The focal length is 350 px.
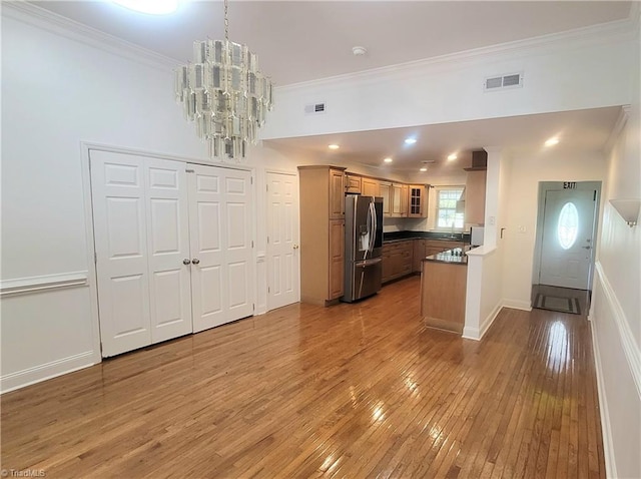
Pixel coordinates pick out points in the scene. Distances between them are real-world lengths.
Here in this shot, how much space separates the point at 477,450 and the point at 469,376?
107 centimetres

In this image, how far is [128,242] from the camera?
3.54 m

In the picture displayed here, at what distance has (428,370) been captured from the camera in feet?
10.9

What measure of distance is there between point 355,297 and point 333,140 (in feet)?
8.37

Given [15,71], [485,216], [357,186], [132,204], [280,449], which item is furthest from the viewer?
[357,186]

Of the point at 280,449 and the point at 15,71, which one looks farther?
the point at 15,71

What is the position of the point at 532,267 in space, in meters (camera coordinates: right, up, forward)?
(3.30, -0.43, 5.41)

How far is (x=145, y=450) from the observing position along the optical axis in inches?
86.6

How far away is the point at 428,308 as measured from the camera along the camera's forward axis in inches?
179

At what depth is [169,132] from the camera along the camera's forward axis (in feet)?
12.5

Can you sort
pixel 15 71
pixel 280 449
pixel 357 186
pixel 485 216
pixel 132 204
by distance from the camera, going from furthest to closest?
pixel 357 186 → pixel 485 216 → pixel 132 204 → pixel 15 71 → pixel 280 449

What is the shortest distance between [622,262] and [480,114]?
173cm

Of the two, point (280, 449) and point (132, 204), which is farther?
point (132, 204)

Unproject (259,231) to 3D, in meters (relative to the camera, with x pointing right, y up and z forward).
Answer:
(-0.86, 0.11, 4.94)

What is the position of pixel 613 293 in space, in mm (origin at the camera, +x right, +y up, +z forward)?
(2272, -416, 2697)

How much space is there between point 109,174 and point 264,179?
6.70ft

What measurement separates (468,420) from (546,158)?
4.37 meters

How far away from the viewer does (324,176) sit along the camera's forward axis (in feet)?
17.6

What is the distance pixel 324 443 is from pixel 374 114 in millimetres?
3187

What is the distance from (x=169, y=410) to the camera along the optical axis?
8.67ft

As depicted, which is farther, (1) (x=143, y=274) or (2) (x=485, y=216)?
(2) (x=485, y=216)

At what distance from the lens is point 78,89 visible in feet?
10.2

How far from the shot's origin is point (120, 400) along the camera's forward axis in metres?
2.76
